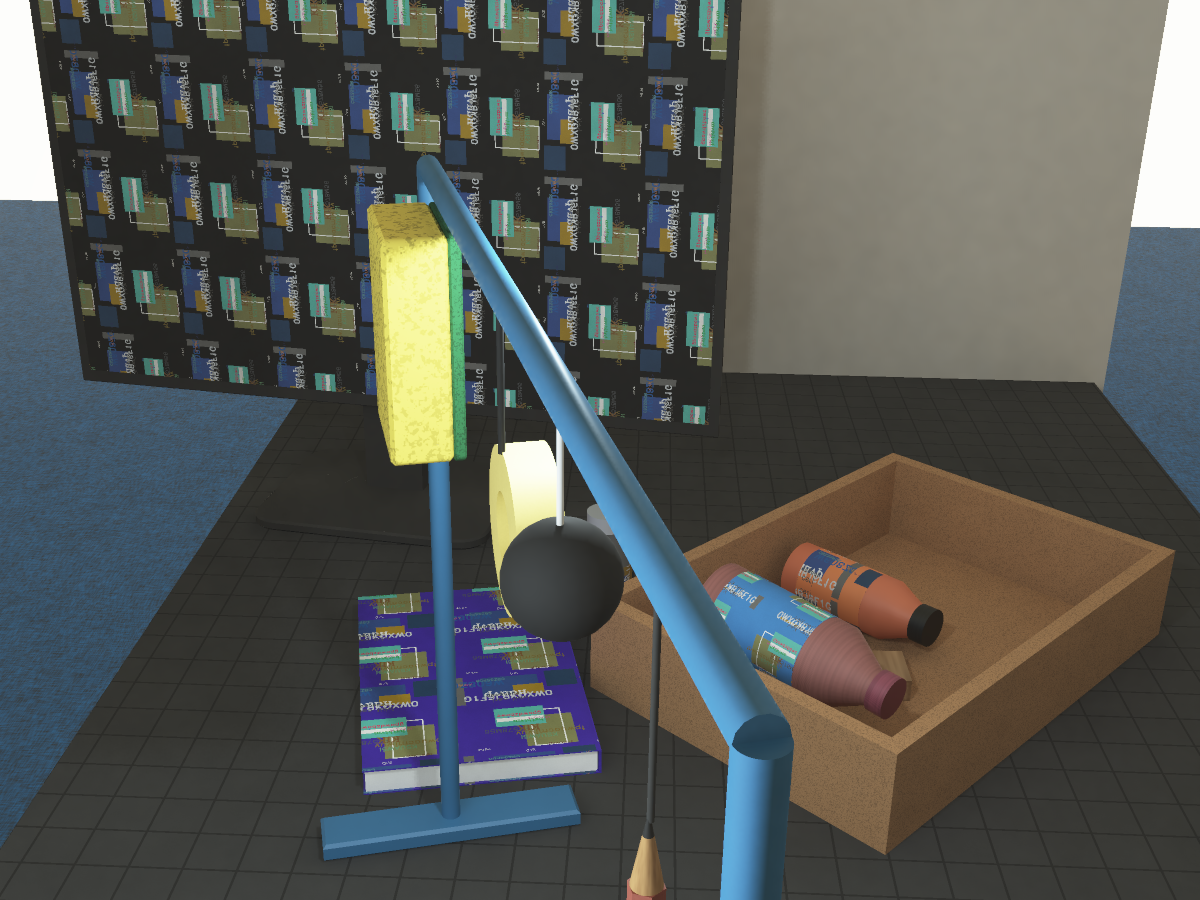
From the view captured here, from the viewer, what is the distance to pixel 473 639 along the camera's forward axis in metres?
1.049

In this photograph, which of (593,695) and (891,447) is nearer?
(593,695)

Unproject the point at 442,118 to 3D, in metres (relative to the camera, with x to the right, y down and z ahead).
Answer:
(-0.131, -0.276, 1.153)

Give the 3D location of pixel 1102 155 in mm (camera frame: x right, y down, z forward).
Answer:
(553, -324, 1526)

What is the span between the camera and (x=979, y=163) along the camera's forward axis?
5.037ft

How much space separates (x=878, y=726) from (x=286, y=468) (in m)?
0.668

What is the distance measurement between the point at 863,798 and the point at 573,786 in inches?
7.48

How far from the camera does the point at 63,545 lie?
2.870 m

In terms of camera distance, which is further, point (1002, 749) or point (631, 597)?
point (631, 597)

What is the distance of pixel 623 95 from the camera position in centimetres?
111.6

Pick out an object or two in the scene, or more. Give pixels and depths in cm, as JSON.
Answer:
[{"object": "monitor", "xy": [333, 120], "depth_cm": 117.3}]

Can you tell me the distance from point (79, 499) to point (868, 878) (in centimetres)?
259.6

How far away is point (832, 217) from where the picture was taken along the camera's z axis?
5.138 feet

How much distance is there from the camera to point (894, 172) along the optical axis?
1.543m

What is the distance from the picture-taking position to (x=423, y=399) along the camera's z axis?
638 millimetres

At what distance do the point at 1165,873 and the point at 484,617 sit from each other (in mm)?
509

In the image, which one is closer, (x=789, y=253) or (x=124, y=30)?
(x=124, y=30)

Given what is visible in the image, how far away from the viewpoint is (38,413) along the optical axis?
11.572 feet
